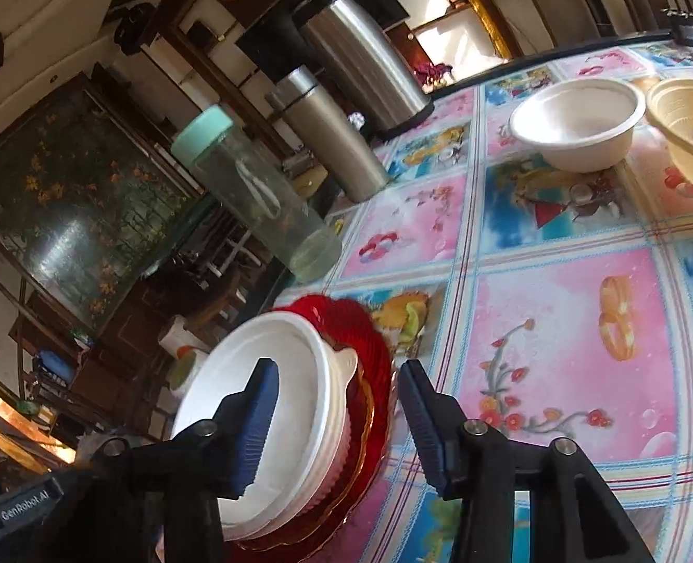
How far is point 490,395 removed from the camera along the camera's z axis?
0.153 metres

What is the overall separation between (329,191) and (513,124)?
0.328 metres

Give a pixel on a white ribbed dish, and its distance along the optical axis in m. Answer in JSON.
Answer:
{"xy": [345, 368], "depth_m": 0.160}

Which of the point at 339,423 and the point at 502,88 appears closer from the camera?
the point at 339,423

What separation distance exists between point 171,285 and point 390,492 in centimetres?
207.2

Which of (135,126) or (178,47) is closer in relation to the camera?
(178,47)

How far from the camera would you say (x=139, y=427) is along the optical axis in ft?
4.167

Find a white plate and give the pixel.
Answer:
[298,411]

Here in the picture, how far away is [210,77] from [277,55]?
0.773 meters

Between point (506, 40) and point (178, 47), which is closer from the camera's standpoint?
point (506, 40)

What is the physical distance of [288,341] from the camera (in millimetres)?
199

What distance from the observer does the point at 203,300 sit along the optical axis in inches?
64.29

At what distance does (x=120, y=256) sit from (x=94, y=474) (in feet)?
10.275

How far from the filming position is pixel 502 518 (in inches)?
1.79

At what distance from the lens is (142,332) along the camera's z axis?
2.388m

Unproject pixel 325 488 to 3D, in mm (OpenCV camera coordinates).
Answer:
(-9, 97, 127)

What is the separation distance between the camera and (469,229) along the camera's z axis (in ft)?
0.816

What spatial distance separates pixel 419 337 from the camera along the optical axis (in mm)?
212

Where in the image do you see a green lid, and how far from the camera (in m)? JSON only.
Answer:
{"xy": [203, 135], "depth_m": 0.247}

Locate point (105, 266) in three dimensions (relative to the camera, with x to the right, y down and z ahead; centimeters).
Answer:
(-216.9, -13.6, 230.2)

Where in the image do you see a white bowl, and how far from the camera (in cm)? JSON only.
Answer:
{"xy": [582, 123], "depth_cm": 21.5}
